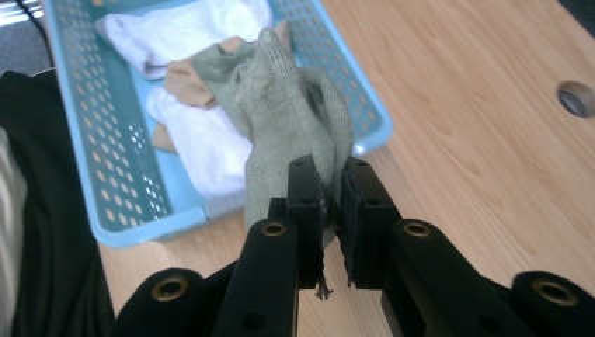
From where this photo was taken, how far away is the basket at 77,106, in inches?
8.5 inches
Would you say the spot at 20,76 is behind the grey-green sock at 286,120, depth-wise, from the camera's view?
yes
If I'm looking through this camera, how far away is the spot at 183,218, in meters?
0.188 meters
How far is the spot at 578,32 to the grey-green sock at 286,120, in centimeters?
47.8 centimeters
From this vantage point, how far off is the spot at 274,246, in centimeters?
6.6 centimeters
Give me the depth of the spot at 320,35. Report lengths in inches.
10.5 inches
